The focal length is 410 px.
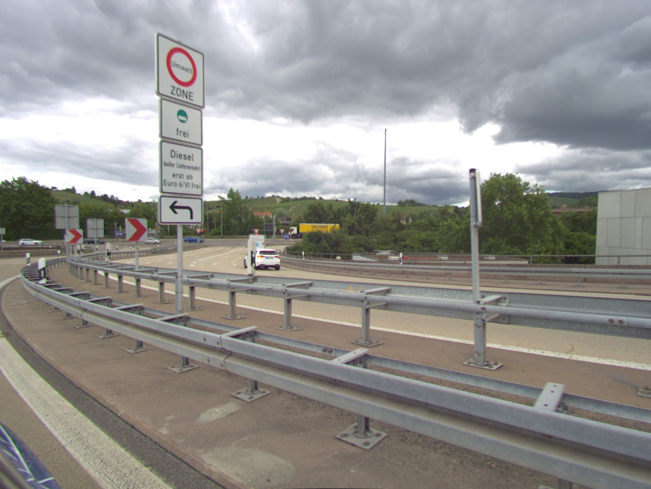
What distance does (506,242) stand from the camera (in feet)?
229

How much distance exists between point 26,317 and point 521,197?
6042 centimetres

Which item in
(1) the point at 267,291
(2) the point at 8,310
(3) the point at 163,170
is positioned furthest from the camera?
(2) the point at 8,310

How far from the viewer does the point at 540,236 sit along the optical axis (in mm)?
58695

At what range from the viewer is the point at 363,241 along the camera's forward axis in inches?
3106

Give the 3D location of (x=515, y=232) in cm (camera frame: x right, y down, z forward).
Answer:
(2767, -175, 5858)

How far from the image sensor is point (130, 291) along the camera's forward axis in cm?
1047

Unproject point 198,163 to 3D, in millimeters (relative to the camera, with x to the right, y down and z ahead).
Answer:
(-1961, -1219, 6310)

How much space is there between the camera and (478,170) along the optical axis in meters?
3.78

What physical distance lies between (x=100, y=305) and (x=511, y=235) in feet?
232

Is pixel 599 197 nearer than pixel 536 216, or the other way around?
pixel 536 216

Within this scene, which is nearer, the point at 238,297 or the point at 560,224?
the point at 238,297

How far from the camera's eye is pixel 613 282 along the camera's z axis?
1468cm

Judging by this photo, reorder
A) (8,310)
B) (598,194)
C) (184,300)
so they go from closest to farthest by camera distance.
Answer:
(184,300) → (8,310) → (598,194)

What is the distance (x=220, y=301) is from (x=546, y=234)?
5975 centimetres

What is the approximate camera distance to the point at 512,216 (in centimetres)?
5737

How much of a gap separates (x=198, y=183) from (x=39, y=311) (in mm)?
5946

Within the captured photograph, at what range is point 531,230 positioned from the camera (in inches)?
2451

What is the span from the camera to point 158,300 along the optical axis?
838 cm

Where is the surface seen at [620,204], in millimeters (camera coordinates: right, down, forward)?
(44161, -5803, 59841)

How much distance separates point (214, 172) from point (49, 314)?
543 cm

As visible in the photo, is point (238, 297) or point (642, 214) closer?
point (238, 297)

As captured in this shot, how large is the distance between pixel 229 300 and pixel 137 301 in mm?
1935
